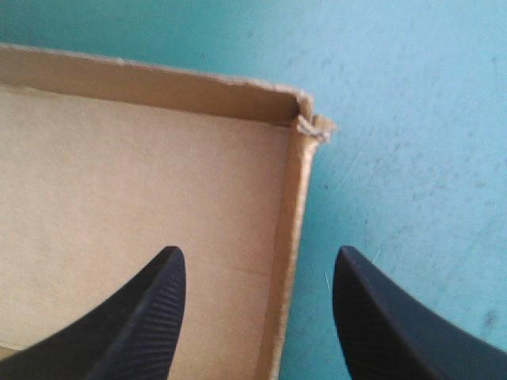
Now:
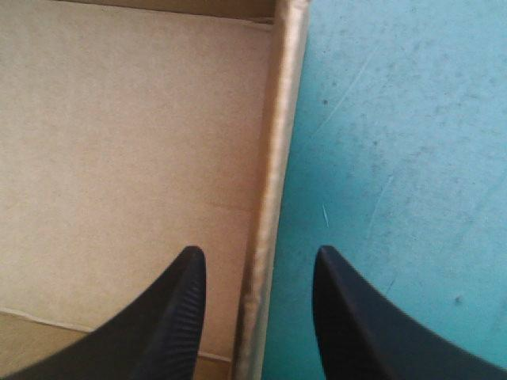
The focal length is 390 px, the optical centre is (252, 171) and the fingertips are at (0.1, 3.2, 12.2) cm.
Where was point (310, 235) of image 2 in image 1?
[315, 297]
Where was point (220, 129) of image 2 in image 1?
[243, 206]
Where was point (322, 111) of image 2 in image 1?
[324, 194]
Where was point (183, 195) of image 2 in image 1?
[210, 260]
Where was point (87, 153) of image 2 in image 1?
[134, 223]
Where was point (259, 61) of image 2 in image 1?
[276, 154]
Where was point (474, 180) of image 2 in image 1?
[444, 255]
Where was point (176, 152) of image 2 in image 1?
[206, 224]
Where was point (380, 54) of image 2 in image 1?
[369, 151]
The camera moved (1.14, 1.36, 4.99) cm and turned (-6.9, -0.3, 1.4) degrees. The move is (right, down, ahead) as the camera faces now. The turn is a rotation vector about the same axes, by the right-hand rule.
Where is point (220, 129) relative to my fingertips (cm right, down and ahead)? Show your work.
Match in image 1: (243, 206)
Lens distortion: small
With the camera's turn undone = (243, 206) rotated by (6.9, 0.3, -1.4) degrees = (245, 159)
Parallax in y = 159 − 129 = 30 px
Pixels from centre = 159 − 171 = -12 px
Depth = (focal length × move down − pixels from centre × move ahead) ÷ parallax = (390 × 1.36 − (-12) × 4.99) ÷ 30 = (530.4 − (-59.88)) ÷ 30 = 590.28 ÷ 30 = 19.7 cm
Right of the camera = (x − centre x) × depth ÷ focal length = (220 − 252) × 19.7 ÷ 390 = -1.6 cm
Down from the camera = (y − centre y) × depth ÷ focal length = (129 − 171) × 19.7 ÷ 390 = -2.1 cm
Offset = (right, down, depth) − fingertips = (-1.6, -2.1, 19.7) − (0.1, 3.2, 12.2) = (-1.7, -5.3, 7.5) cm
Would the fingertips close on that exact spot? no
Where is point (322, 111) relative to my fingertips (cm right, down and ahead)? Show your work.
Match in image 1: (324, 194)
Lens distortion: small
With the camera's turn undone = (324, 194) rotated by (6.9, 0.3, -1.4) degrees = (326, 145)
Parallax in y = 145 − 111 = 34 px
Pixels from centre = 145 − 171 = -26 px
Depth = (focal length × move down − pixels from centre × move ahead) ÷ parallax = (390 × 1.36 − (-26) × 4.99) ÷ 34 = (530.4 − (-129.74)) ÷ 34 = 660.14 ÷ 34 = 19.4 cm
Right of the camera = (x − centre x) × depth ÷ focal length = (322 − 252) × 19.4 ÷ 390 = 3.5 cm
Down from the camera = (y − centre y) × depth ÷ focal length = (111 − 171) × 19.4 ÷ 390 = -3.0 cm
Offset = (right, down, depth) − fingertips = (3.5, -3.0, 19.4) − (0.1, 3.2, 12.2) = (3.4, -6.2, 7.2) cm
Would the fingertips close on that exact spot? no
